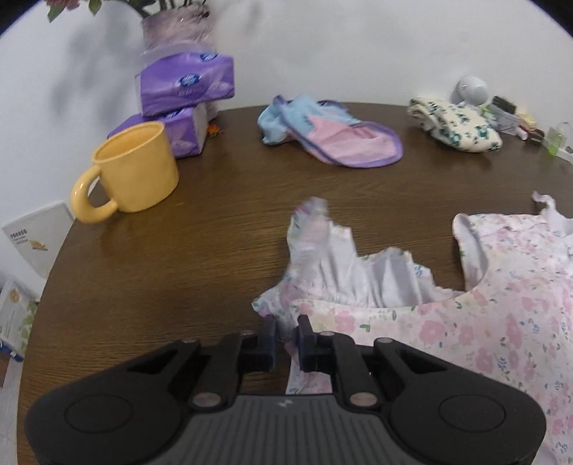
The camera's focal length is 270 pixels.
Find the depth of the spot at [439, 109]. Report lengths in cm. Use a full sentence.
The range from the camera to the spot at [439, 109] is 36.3cm.
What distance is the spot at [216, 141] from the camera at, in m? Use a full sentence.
The spot at [216, 141] has a depth from the camera of 0.377m.
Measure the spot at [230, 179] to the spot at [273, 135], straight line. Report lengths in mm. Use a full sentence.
The actual distance between the spot at [230, 179] and the spot at [273, 135] is close to 96mm.
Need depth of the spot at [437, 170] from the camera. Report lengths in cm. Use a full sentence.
Relative to the camera, the spot at [437, 170] sits at a depth of 32.2cm.
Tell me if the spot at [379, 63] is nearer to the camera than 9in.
Nope.
